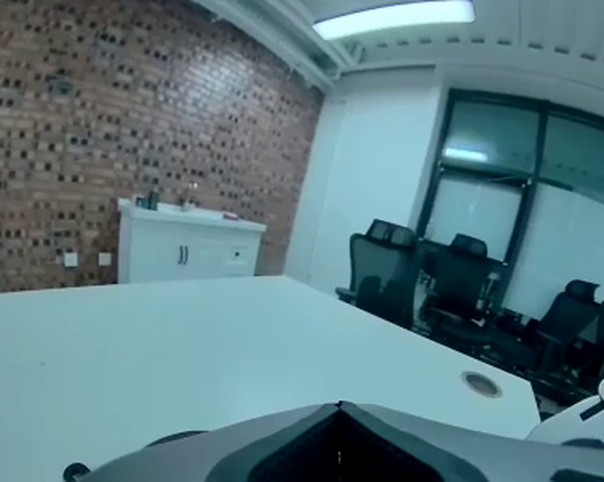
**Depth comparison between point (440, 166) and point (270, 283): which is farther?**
point (440, 166)

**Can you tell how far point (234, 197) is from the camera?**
2241 millimeters

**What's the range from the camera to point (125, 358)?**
207 millimeters

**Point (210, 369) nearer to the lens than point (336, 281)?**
yes

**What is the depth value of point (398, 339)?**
373 millimeters

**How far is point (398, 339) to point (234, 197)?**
2107 millimeters

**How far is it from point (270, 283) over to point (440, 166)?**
2268 millimeters

